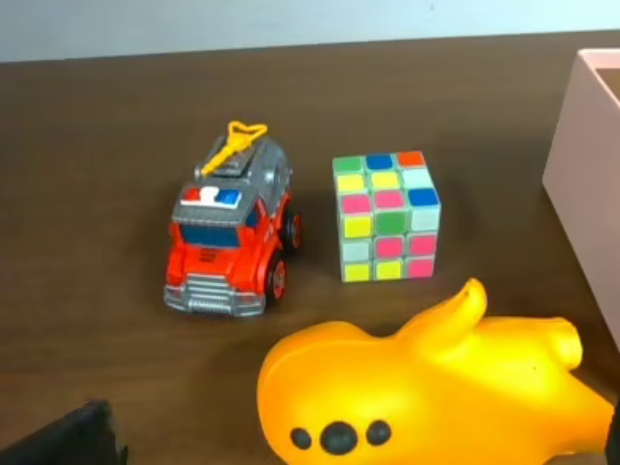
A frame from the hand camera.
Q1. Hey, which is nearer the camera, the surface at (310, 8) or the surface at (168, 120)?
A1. The surface at (168, 120)

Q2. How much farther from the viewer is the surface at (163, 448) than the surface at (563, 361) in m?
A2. 0.048 meters

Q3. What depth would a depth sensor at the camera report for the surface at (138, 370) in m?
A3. 0.285 meters

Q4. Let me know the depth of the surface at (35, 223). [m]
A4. 0.388 meters

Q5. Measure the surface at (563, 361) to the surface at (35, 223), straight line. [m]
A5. 0.357 meters

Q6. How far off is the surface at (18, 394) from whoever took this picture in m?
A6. 0.281 meters

